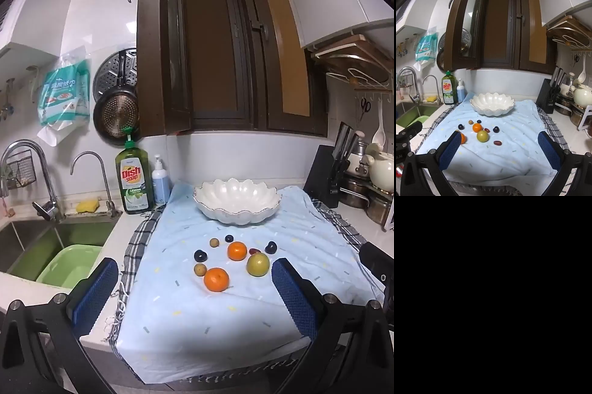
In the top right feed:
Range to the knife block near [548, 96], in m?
around 0.541 meters
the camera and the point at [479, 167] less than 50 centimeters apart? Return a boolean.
true
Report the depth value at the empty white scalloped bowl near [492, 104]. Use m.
around 0.676 meters
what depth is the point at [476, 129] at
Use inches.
around 15.4 inches
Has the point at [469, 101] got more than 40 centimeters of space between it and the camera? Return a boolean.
true
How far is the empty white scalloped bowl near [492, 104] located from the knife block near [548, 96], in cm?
around 39.7 centimeters
